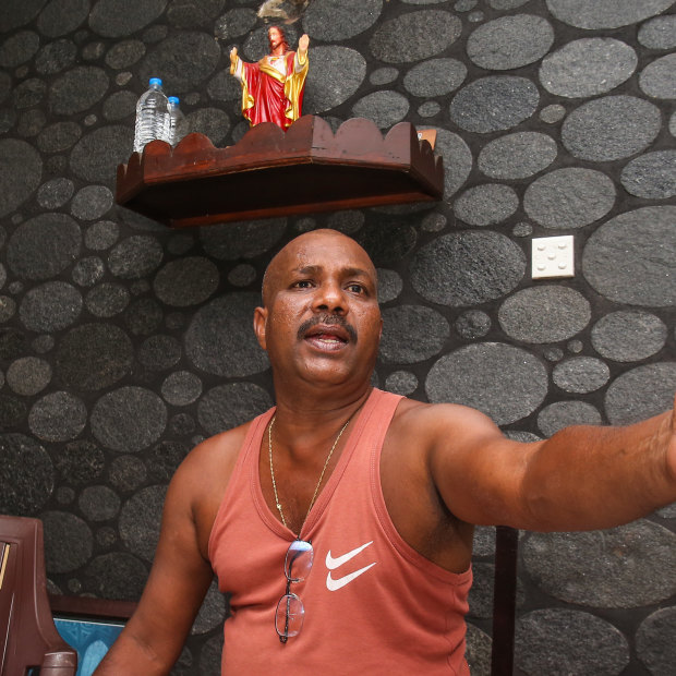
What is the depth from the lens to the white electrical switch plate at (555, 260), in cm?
179.2
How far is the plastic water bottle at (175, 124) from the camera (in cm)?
232.2
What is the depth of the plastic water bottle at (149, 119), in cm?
225.4
